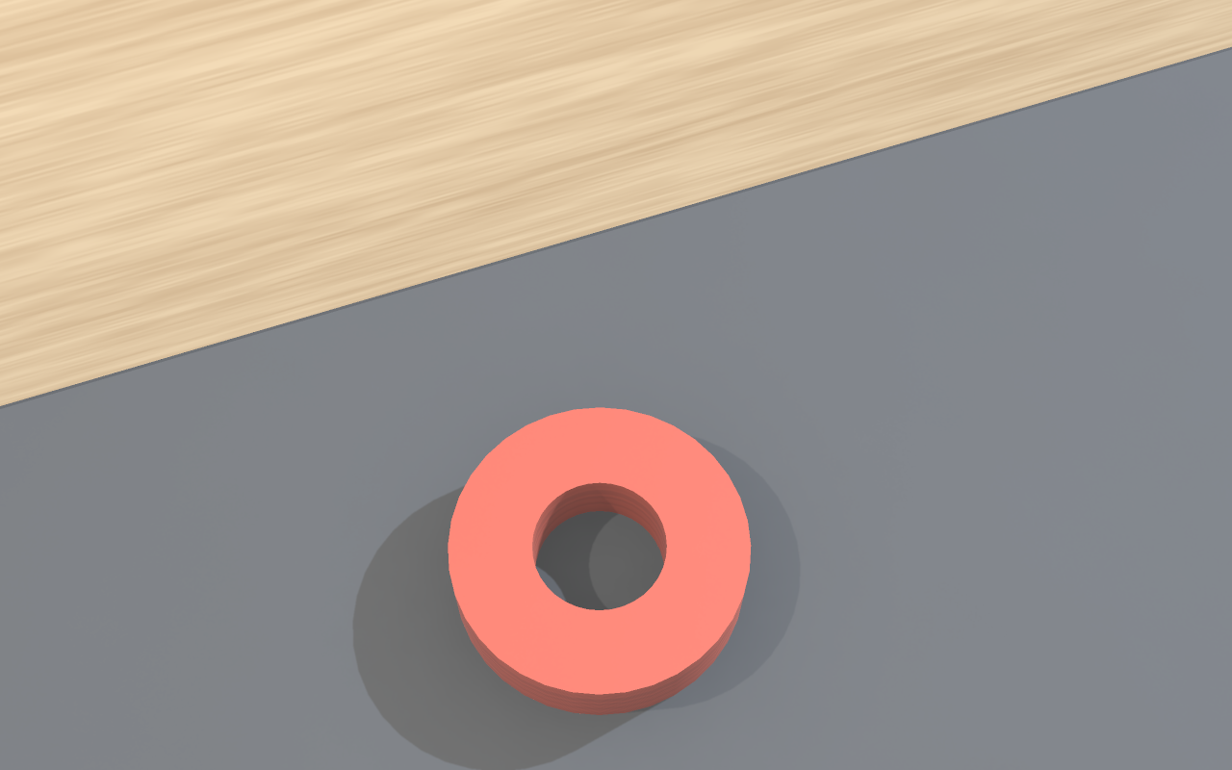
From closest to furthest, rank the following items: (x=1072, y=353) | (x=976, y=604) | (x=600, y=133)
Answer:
1. (x=976, y=604)
2. (x=1072, y=353)
3. (x=600, y=133)

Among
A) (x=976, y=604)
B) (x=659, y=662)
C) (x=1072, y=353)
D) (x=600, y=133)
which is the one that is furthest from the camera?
(x=600, y=133)

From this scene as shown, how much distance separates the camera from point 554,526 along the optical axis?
1.379 feet

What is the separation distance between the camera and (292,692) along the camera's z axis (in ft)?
1.324

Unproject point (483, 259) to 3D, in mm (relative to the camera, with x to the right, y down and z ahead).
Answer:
(-82, -77, 1039)

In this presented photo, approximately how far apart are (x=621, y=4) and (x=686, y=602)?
1.720 feet

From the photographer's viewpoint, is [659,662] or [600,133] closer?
[659,662]

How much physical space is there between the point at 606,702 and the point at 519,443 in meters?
0.066

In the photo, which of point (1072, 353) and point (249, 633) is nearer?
point (249, 633)

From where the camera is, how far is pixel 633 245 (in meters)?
0.457

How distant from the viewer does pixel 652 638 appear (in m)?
0.390

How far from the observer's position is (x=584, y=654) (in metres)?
0.388

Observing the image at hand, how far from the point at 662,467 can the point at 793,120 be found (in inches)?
25.19

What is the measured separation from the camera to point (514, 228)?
1.018 meters

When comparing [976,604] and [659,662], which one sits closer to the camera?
[659,662]

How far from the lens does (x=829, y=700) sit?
15.89 inches

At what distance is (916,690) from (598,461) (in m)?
0.094

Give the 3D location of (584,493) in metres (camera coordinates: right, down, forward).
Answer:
(-0.008, 0.026, 0.412)

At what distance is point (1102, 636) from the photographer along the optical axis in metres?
0.411

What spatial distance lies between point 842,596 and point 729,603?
0.118 feet

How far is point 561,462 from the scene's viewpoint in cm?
40.9

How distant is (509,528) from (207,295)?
2.011 feet

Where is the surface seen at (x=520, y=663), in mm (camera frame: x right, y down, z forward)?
(-22, 64, 387)
